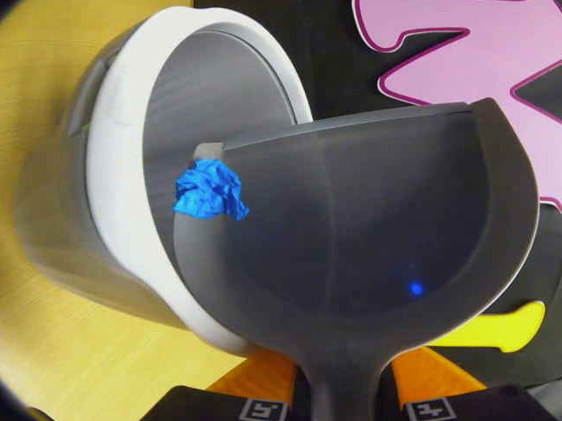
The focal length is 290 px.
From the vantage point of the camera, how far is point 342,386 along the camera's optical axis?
8.6cm

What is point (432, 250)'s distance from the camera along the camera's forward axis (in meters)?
0.131

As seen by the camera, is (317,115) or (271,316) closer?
(271,316)

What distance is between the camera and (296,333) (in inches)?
4.84

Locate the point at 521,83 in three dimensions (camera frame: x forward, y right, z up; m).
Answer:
(0.198, 0.265, 0.173)

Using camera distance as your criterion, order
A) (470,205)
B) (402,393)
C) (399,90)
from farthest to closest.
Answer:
(399,90) > (470,205) > (402,393)

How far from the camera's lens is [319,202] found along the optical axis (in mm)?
164

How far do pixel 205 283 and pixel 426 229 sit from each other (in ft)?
0.408

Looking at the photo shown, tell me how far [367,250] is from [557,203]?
313 mm

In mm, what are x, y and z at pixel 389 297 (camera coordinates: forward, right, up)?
(133, 55, -54)

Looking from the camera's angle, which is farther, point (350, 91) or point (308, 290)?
point (350, 91)

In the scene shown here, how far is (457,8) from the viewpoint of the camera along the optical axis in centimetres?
19.5

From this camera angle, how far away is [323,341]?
0.116 meters

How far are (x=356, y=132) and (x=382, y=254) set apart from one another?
3.41 inches

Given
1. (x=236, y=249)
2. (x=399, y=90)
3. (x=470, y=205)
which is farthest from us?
(x=399, y=90)

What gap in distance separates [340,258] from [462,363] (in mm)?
517

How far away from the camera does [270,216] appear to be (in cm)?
17.3

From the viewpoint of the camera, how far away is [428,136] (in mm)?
146

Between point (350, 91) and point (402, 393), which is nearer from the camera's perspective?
point (402, 393)

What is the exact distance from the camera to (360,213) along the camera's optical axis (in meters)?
0.153

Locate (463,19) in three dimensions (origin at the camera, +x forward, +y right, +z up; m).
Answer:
(0.200, 0.196, 0.262)

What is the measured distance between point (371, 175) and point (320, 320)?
9.8 cm

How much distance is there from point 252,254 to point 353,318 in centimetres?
7.4
